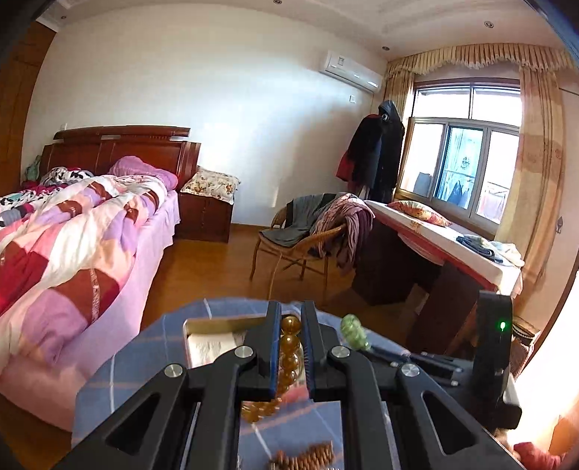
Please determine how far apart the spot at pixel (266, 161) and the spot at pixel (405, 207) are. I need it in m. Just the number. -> 1.554
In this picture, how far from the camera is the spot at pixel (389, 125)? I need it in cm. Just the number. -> 203.4
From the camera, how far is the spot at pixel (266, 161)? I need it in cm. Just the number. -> 243.1
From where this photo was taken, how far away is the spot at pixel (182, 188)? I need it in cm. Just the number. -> 193.1
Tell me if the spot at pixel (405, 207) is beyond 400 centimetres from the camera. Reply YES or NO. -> NO
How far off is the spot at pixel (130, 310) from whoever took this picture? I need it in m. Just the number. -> 0.697
